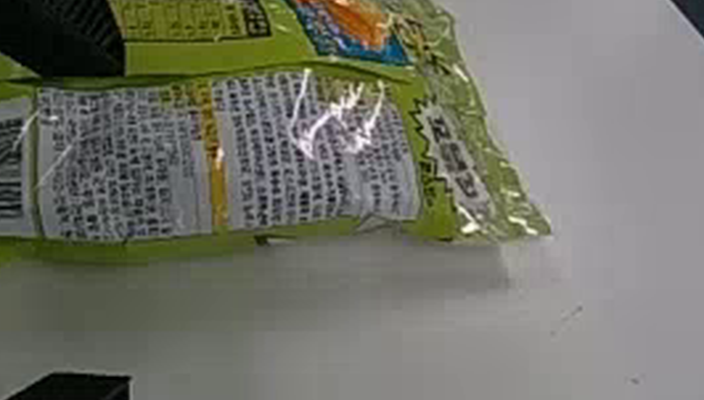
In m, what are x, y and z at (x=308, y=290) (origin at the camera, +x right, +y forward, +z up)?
(-0.017, 0.220, -0.035)

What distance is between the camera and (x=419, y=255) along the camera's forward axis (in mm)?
243

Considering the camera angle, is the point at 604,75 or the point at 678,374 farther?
the point at 604,75

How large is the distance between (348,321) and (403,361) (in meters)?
0.025

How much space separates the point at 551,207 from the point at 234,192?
6.50 inches

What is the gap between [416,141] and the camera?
225 millimetres

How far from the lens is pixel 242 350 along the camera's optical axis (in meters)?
0.199

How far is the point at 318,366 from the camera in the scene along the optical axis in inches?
7.97

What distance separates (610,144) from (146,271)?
25.2 centimetres

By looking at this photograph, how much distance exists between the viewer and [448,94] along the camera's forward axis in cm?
26.1

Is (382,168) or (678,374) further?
(678,374)

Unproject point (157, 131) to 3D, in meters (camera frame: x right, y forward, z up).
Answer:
(-0.064, 0.187, 0.022)

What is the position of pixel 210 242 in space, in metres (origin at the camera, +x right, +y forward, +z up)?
(-0.052, 0.211, -0.016)

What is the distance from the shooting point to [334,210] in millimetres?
200

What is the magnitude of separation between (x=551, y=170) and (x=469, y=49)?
9.6cm

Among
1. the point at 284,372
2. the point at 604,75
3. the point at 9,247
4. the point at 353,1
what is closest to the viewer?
the point at 9,247

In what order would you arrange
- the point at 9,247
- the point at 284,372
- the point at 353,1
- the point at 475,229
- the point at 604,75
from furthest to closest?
the point at 604,75 > the point at 353,1 > the point at 475,229 > the point at 284,372 > the point at 9,247

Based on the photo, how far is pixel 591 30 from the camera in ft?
1.296

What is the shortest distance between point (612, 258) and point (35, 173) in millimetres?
241

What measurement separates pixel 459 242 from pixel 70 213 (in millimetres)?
156

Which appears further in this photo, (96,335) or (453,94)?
(453,94)

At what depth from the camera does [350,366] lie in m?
0.205

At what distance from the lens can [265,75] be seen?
0.210 m
